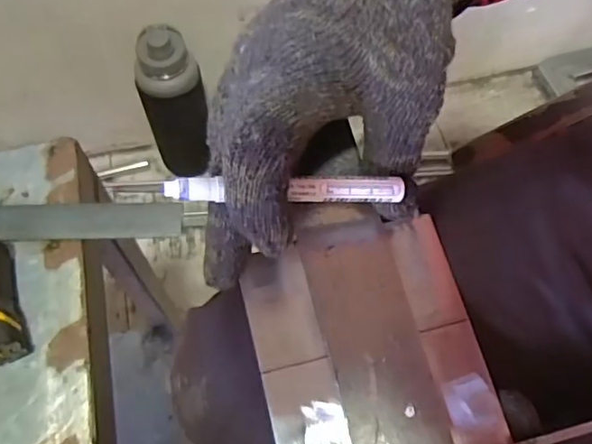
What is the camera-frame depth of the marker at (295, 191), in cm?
24.5
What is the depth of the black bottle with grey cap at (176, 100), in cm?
91.2
